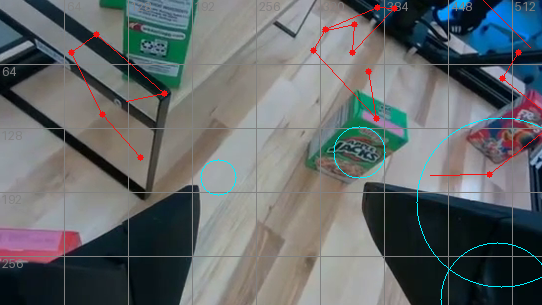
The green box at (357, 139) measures 82 millimeters across.
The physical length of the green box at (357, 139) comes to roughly 121 millimeters.
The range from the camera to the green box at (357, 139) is 373 millimeters.
